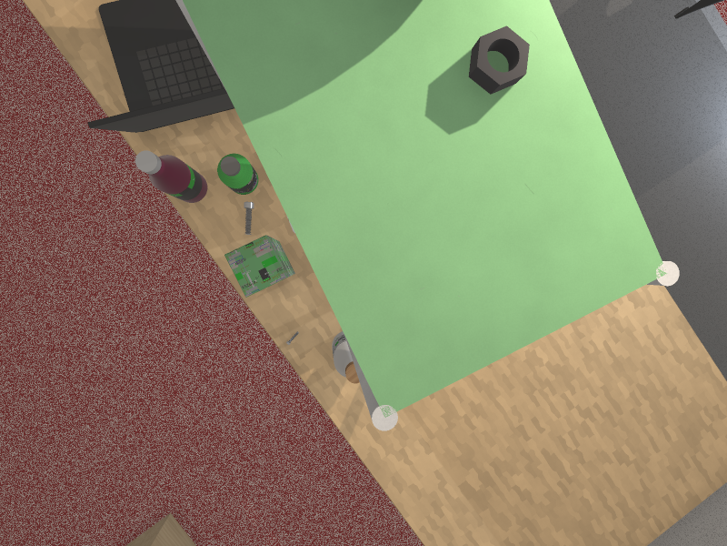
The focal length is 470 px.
[request] How much distance separates the camera from the box seen at (259, 265), in millimeters? Roughly is fine.
[reply] The distance between the lens and the box seen at (259, 265) is 687 mm.
[request] quick check: point (140, 8) or the nut seen at (511, 53) closer to cam?
[reply] Checking point (140, 8) against the nut seen at (511, 53), the one with less depth is the nut seen at (511, 53).
[request] is the camera less than 430 mm away from the bolt seen at (248, 216)
Answer yes or no.
[reply] No
[request] Tell me the distance from the camera to the bottle seen at (173, 176). Give it in millimeters. Roughly is fine.
[reply] The range from the camera to the bottle seen at (173, 176) is 727 mm.
[request] Which of these is closer to the viewer: point (382, 187) or point (317, 320)?
[reply] Of point (382, 187) and point (317, 320), the lower depth value goes to point (382, 187).
[request] What's the range from the camera to point (134, 107), in millimeters? Roughly is fine.
[reply] Point (134, 107) appears at a camera distance of 865 mm.
[request] Does the camera see point (240, 174) at a greater distance than point (458, 94)? Answer yes or no.
[reply] Yes
